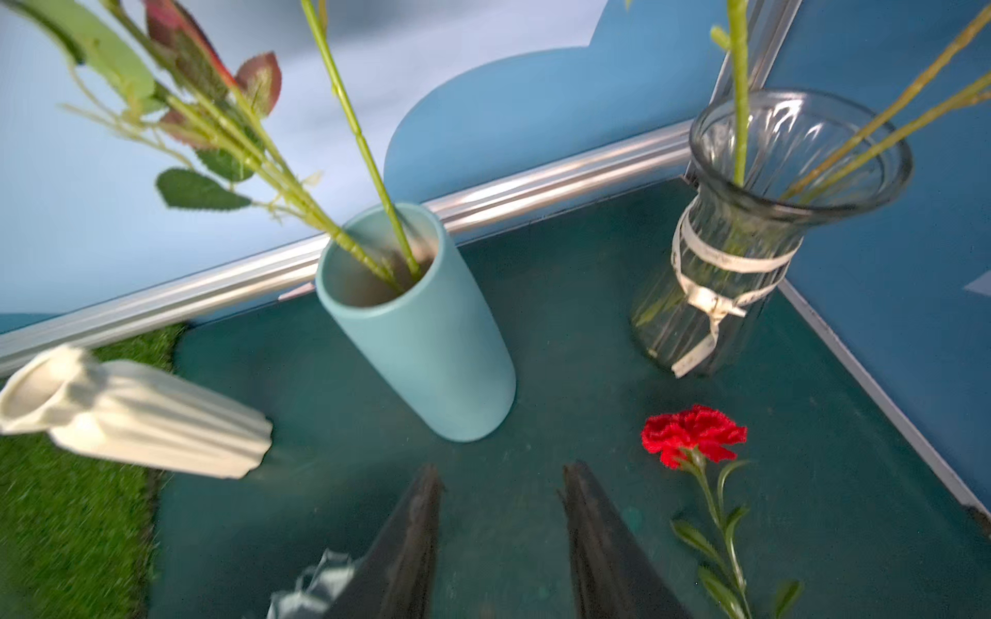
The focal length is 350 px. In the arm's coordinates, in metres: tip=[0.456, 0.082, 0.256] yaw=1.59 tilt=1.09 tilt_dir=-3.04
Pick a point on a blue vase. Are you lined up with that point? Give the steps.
Blue vase: at (428, 338)
Going straight down, the gripper lands at: (540, 536)
Error right in the picture ≈ -0.049 m
Error up in the picture ≈ 0.080 m
Picture right, in the arm's axes = (cos(yaw), sin(yaw)) = (cos(1.59), sin(1.59)) = (-0.019, 1.000)
Picture up, in the arm's axes = (-sin(yaw), cos(yaw)) = (-1.000, -0.019)
Move = error right × picture right + error up × picture up = -0.049 × (-0.019, 1.000) + 0.080 × (-1.000, -0.019) = (-0.079, -0.051) m
Goal = tip + move = (0.456, 0.082) + (-0.079, -0.051) = (0.377, 0.031) m
Distance to move = √((-0.079)² + (-0.051)²) = 0.094 m
Lined up (within 0.02 m)? 0.094 ≥ 0.02, so no
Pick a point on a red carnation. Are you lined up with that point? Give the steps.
Red carnation: at (700, 428)
Going straight down, the gripper lands at: (540, 536)
Error right in the picture ≈ 0.128 m
Error up in the picture ≈ 0.062 m
Picture right, in the arm's axes = (cos(yaw), sin(yaw)) = (cos(1.59), sin(1.59)) = (-0.019, 1.000)
Picture up, in the arm's axes = (-sin(yaw), cos(yaw)) = (-1.000, -0.019)
Move = error right × picture right + error up × picture up = 0.128 × (-0.019, 1.000) + 0.062 × (-1.000, -0.019) = (-0.064, 0.127) m
Goal = tip + move = (0.456, 0.082) + (-0.064, 0.127) = (0.392, 0.209) m
Distance to move = √((-0.064)² + 0.127²) = 0.142 m
Lined up (within 0.02 m)? 0.142 ≥ 0.02, so no
